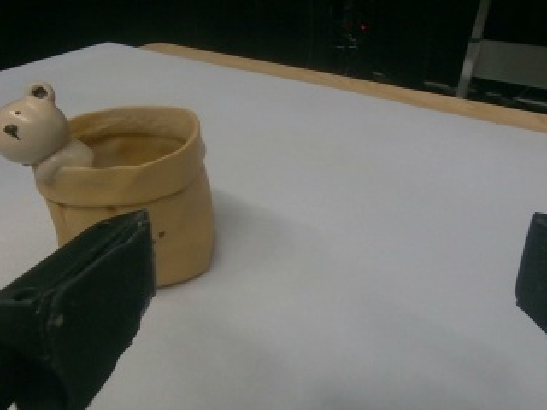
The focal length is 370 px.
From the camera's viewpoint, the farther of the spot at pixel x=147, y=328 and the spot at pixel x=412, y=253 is the spot at pixel x=412, y=253.
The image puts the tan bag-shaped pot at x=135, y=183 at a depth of 6.3 in.
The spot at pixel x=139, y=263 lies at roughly 3.1 in from the camera.
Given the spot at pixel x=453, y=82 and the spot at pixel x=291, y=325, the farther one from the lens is the spot at pixel x=453, y=82.
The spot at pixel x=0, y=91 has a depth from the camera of 18.2 in.
